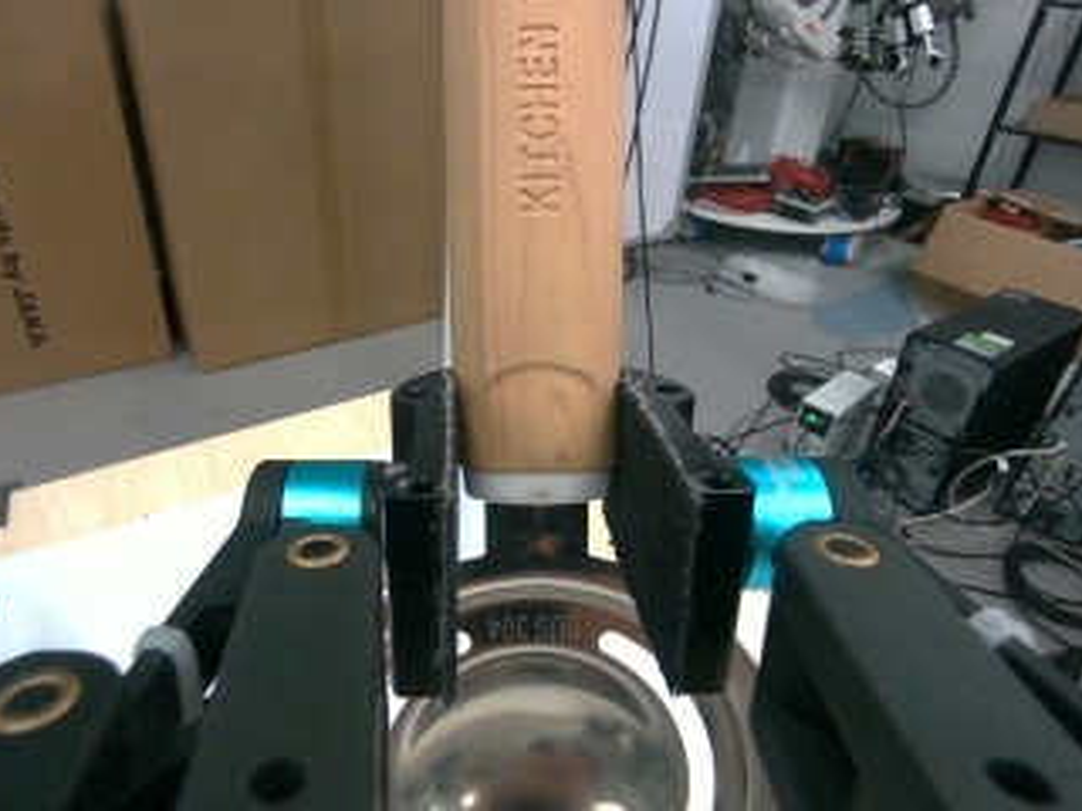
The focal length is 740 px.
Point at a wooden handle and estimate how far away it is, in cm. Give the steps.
Location: (532, 238)
Opposite edges: (451, 252), (620, 248)
Size in pixels = √((620 - 451)² + (252 - 248)²) = 169 px
Real size ≈ 2.4 cm
Depth = focal length × real size / size in pixels = 740 × 2.4 / 169 = 10.5 cm
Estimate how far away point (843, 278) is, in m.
2.524
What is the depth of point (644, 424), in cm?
9.1
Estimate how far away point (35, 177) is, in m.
1.553
